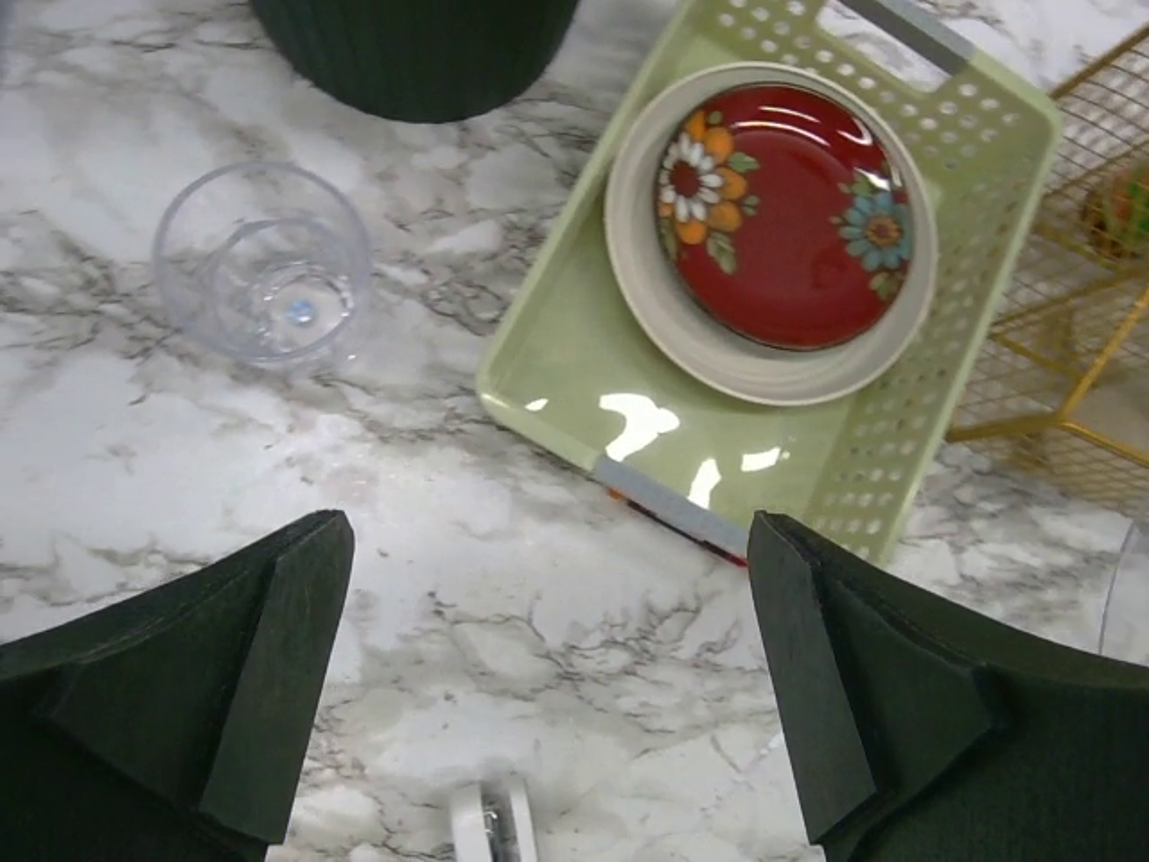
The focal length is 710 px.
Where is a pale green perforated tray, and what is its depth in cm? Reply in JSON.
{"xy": [571, 376], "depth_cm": 39.5}
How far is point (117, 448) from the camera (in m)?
0.35
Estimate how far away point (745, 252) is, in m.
0.40
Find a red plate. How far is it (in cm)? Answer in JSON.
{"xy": [780, 196], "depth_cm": 40.9}
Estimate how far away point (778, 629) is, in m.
0.13
